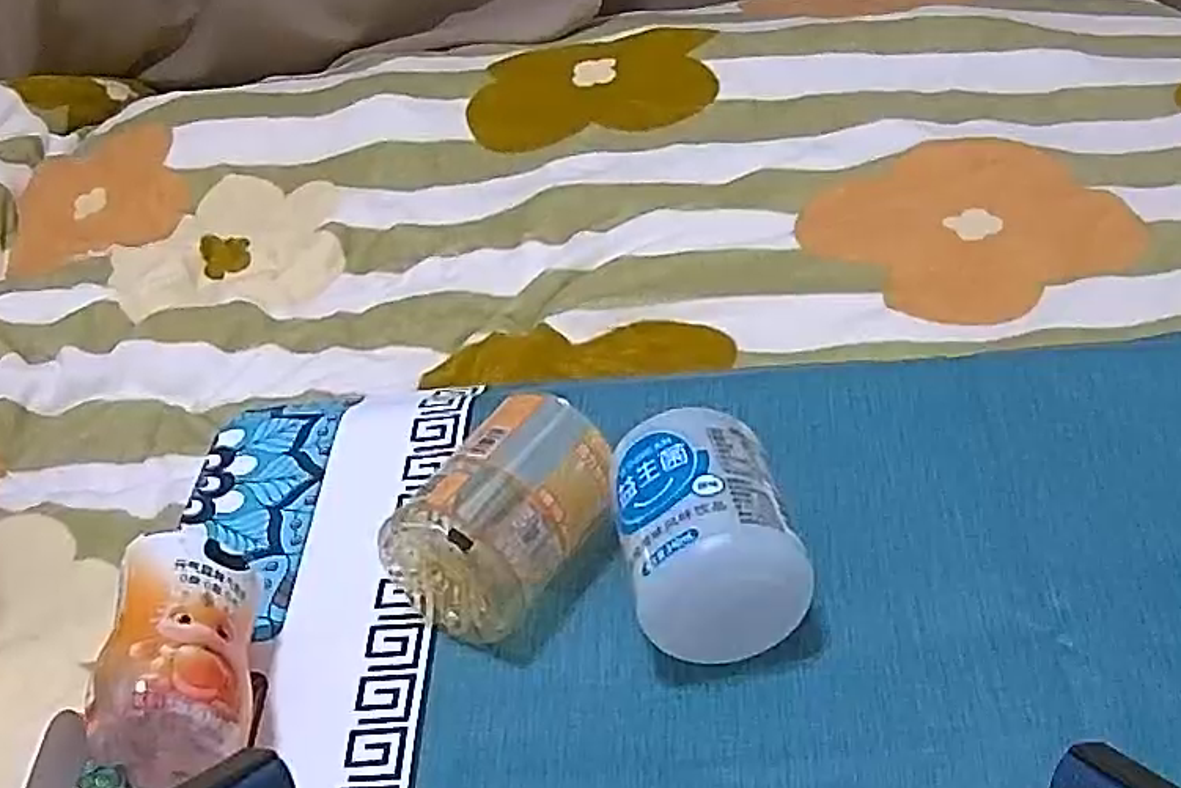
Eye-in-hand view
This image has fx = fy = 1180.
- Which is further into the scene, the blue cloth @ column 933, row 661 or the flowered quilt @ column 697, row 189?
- the flowered quilt
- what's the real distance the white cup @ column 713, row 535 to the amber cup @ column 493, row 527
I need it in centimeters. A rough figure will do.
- around 8 cm
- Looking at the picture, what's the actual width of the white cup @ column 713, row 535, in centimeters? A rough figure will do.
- around 6 cm
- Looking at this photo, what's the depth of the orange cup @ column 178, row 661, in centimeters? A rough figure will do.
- around 37 cm
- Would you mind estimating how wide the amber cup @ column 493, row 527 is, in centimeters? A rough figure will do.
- around 6 cm
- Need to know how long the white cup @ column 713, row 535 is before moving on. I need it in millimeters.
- around 93 mm
